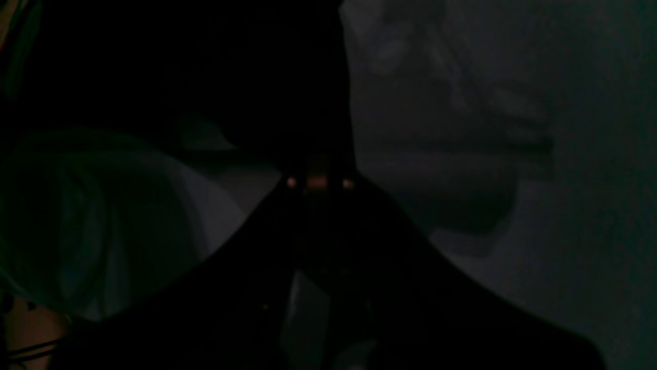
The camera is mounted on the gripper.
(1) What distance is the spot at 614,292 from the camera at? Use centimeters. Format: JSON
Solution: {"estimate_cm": 14.0}
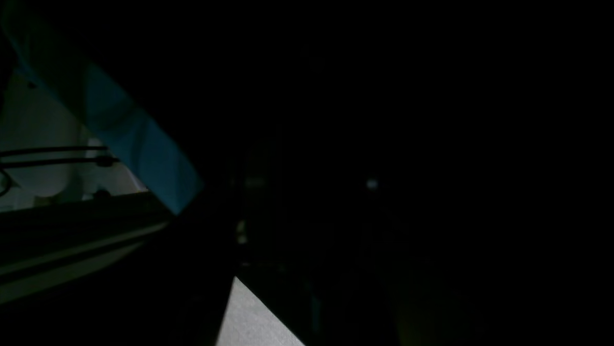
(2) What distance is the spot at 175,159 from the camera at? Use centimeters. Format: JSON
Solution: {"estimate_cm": 16.5}
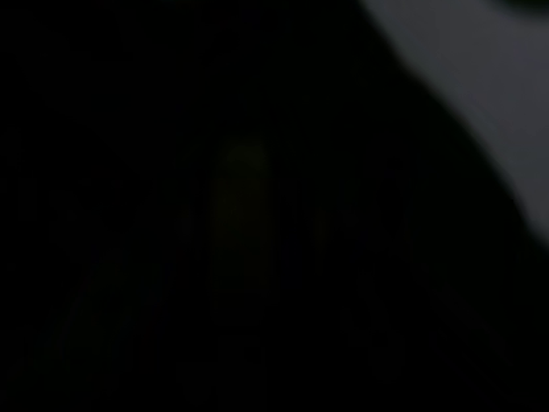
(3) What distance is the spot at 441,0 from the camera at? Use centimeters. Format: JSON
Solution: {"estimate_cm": 32.0}
